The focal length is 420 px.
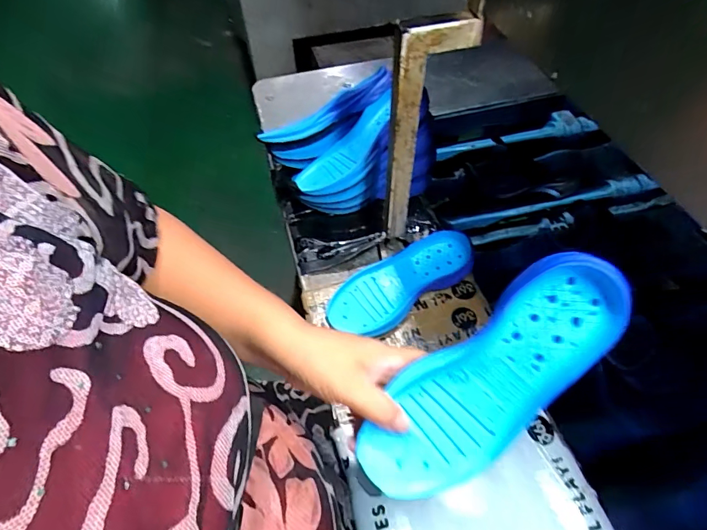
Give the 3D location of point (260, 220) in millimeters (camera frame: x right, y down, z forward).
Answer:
(-379, -182, 1716)

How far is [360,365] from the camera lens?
0.330 meters

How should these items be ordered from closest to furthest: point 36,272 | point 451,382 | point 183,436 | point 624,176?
point 36,272
point 183,436
point 451,382
point 624,176

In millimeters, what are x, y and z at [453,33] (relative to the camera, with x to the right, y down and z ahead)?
(91, -210, 383)

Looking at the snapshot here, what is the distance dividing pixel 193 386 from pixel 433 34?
1.160ft

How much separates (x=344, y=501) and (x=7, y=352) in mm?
387

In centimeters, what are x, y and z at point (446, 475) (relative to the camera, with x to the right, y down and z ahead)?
(7.0, 15.8, 31.7)

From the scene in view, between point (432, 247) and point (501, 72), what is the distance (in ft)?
1.793

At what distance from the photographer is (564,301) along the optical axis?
0.311m

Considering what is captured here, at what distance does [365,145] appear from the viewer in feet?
2.078

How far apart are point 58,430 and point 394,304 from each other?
443 millimetres

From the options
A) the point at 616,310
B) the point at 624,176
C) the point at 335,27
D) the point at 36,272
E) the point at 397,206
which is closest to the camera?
the point at 36,272

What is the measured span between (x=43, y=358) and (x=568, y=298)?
31.5 cm

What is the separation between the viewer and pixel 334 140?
26.00 inches

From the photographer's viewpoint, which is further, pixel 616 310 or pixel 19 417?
pixel 616 310

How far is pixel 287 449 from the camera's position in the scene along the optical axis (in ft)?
1.115

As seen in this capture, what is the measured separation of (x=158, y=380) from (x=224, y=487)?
0.208 ft

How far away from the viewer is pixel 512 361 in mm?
315

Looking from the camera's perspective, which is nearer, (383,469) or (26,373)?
(26,373)

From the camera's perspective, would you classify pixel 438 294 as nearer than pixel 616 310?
No

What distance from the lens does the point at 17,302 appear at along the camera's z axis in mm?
163

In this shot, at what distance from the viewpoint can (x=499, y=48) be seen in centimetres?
89.2

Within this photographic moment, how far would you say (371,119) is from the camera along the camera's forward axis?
2.074ft
